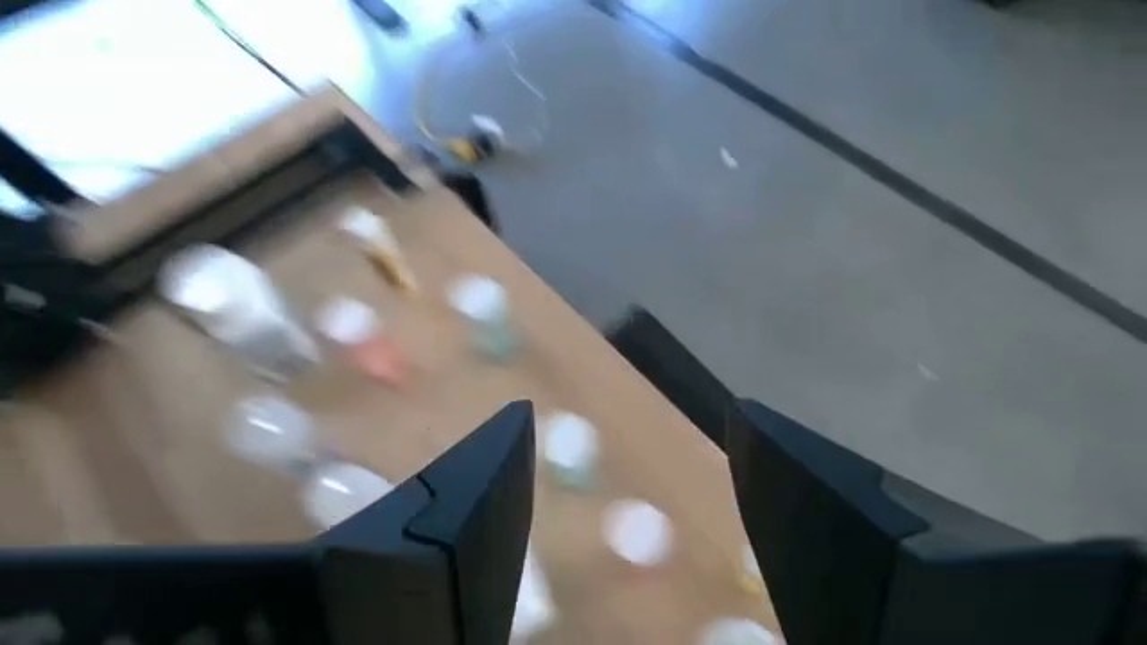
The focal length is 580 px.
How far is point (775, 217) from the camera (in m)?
1.64
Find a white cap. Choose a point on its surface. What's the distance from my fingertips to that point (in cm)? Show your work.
Where the fingertips would meet: pixel (642, 422), depth ≈ 10.9 cm
White cap: pixel (638, 529), depth ≈ 25.6 cm
Ahead = object depth - fingertip depth = 25.6 - 10.9 = 14.7 cm
Right of the fingertips ≈ 1.3 cm
Down from the fingertips ≈ 7.2 cm
Straight-line distance = √(ahead² + right² + down²) = √(14.7² + 1.3² + 7.2²) = 16.4 cm
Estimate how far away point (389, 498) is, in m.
0.07
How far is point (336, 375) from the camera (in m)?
0.37
